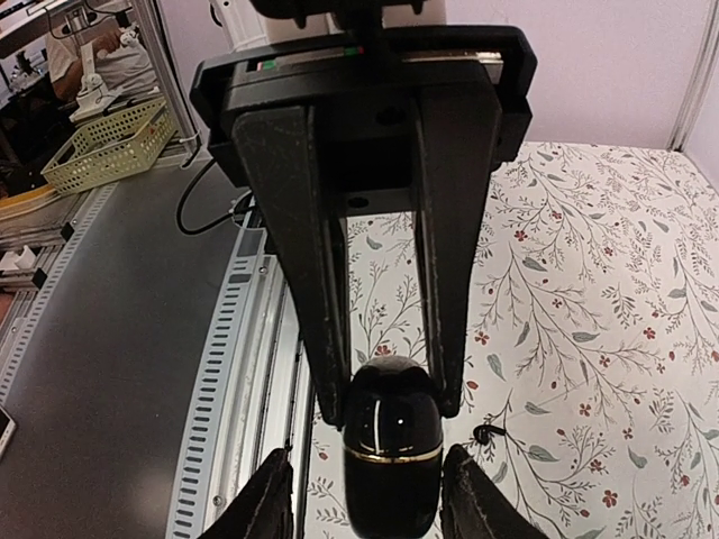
Query: When you look at this photo, can you tell me which of the two, the spot at pixel (61, 120) or the spot at pixel (409, 304), is positioned farther away from the camera that took it?
Result: the spot at pixel (61, 120)
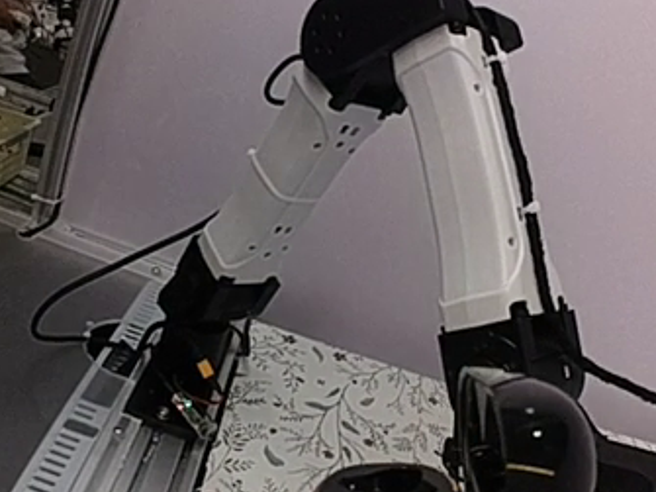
Query: When you look at this photo, can you tell me which of the two, the spot at pixel (337, 353) or the spot at pixel (555, 304), is positioned farther away from the camera that took it?
Result: the spot at pixel (337, 353)
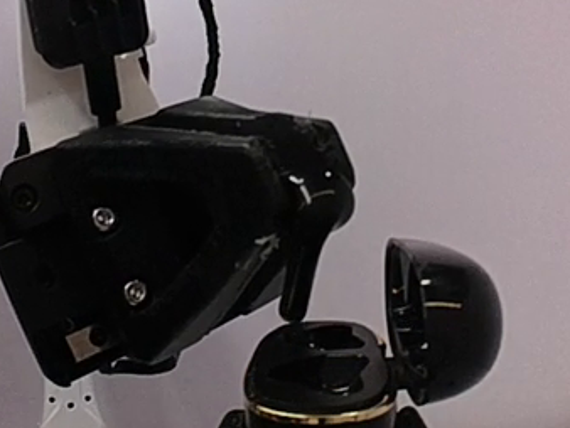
Query: When you look at this photo, can you tell me which of the two, the spot at pixel (149, 349) or the spot at pixel (346, 302), is positioned farther away from the camera that took it?
Result: the spot at pixel (346, 302)
